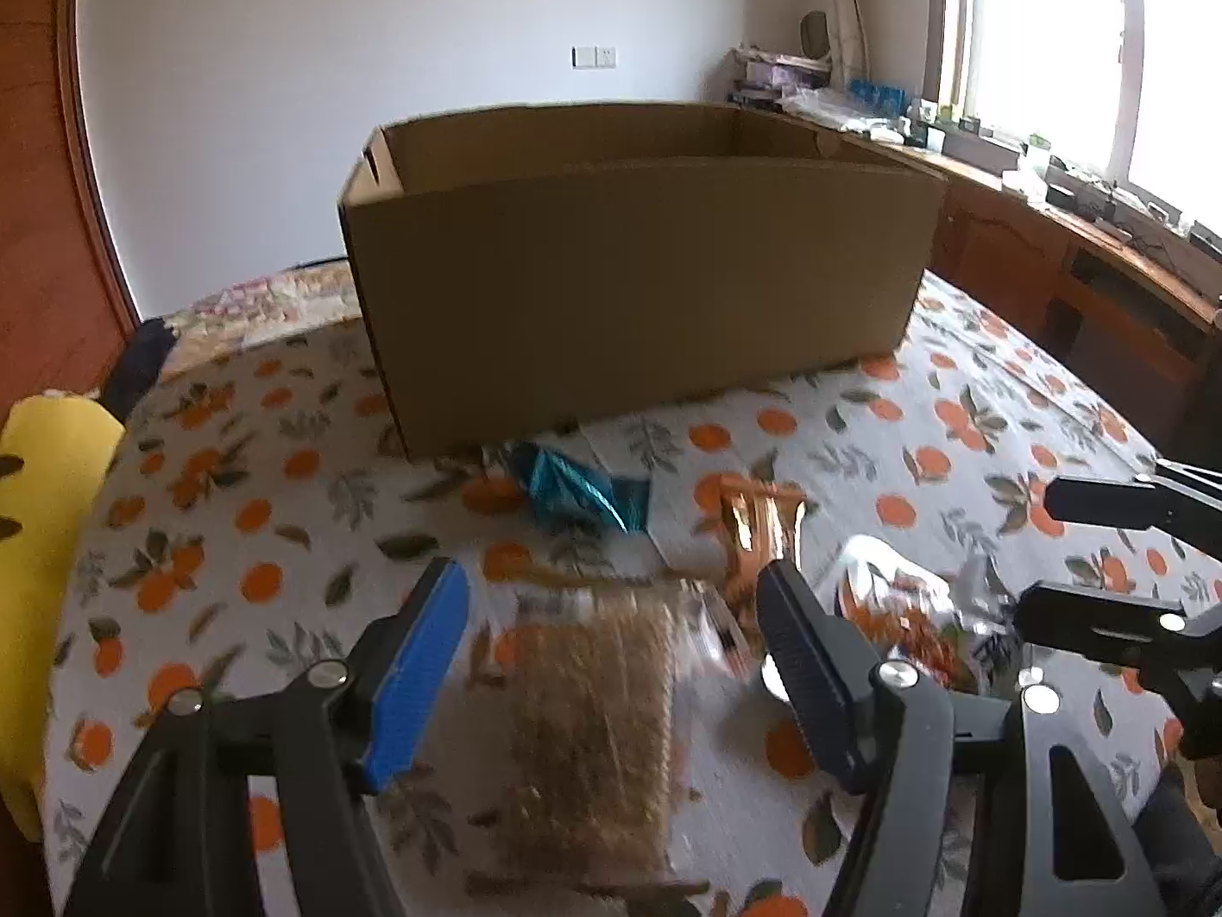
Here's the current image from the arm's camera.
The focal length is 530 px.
For a close-range photo scan at the same distance, which of the shiny teal wrapper or the cardboard box at (643, 274) would take more shots to cover completely?
A) the cardboard box
B) the shiny teal wrapper
A

Which one is the better candidate to be covered up by placing the other over it, the shiny teal wrapper or the cardboard box at (643, 274)?
A) the shiny teal wrapper
B) the cardboard box
A

